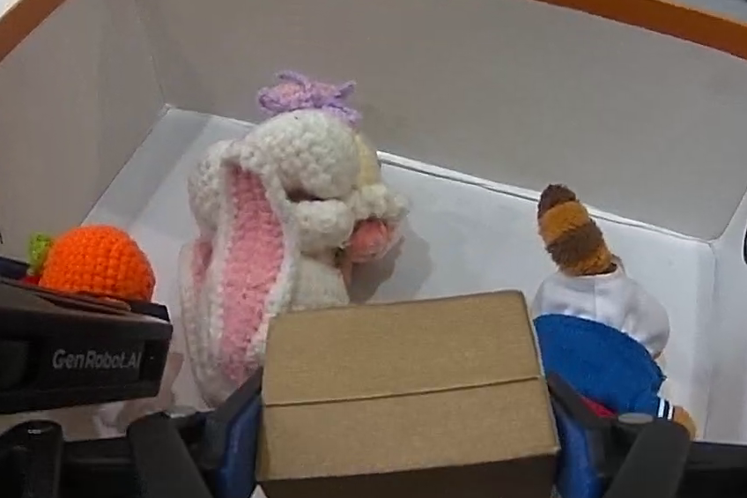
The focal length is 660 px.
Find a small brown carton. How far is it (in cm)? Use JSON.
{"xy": [409, 433], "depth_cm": 11.0}
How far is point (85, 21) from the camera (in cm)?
25.1
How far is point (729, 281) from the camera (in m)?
0.25
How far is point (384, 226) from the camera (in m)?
0.24
